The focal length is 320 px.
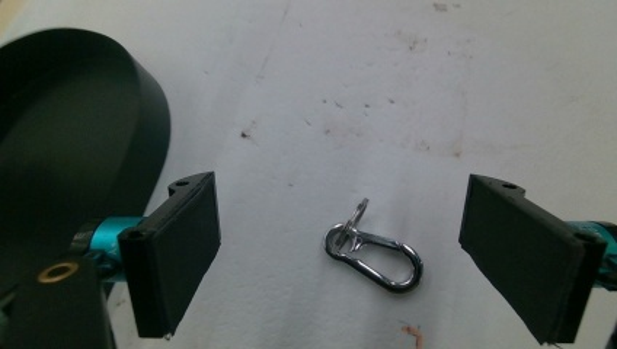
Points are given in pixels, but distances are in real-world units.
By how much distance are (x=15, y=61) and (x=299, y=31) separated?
0.651 feet

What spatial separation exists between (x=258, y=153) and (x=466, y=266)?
124 millimetres

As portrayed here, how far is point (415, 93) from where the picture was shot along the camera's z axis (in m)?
0.181

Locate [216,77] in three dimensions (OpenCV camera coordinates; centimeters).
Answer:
(-6.2, -6.4, 21.0)

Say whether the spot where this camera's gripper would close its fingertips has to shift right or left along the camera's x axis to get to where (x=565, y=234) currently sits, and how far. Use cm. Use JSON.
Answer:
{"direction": "right", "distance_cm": 4.3}

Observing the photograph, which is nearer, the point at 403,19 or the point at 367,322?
the point at 367,322

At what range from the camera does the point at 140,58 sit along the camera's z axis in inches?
8.94

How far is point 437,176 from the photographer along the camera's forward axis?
16.4 centimetres

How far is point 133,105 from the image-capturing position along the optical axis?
21.1 centimetres

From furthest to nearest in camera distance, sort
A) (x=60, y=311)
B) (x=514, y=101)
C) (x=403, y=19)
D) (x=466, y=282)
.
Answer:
(x=403, y=19) → (x=514, y=101) → (x=466, y=282) → (x=60, y=311)

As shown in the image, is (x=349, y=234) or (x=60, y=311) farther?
(x=349, y=234)

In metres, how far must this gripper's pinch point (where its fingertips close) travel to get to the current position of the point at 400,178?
0.066

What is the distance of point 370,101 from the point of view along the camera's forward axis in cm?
18.5

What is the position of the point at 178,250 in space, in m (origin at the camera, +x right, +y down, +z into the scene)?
(-0.030, 0.018, 0.072)

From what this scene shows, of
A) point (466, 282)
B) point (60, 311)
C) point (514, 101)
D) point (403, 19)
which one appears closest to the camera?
point (60, 311)

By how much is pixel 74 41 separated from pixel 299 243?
20.5cm

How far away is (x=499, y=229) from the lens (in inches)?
3.31

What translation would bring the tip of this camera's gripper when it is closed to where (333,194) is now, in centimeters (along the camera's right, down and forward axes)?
(0.4, 0.3, 5.7)

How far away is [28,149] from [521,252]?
28.4 centimetres

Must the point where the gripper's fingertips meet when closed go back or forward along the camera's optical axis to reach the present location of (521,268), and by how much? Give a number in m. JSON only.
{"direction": "back", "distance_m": 0.038}

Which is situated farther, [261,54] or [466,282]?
[261,54]

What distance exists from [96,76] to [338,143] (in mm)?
184

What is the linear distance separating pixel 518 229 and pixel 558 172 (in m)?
0.106

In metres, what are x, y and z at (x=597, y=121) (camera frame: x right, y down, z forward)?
(0.146, -0.027, 0.159)

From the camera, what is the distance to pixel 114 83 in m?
0.221

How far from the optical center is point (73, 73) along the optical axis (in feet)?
0.756

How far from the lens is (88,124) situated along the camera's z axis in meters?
0.213
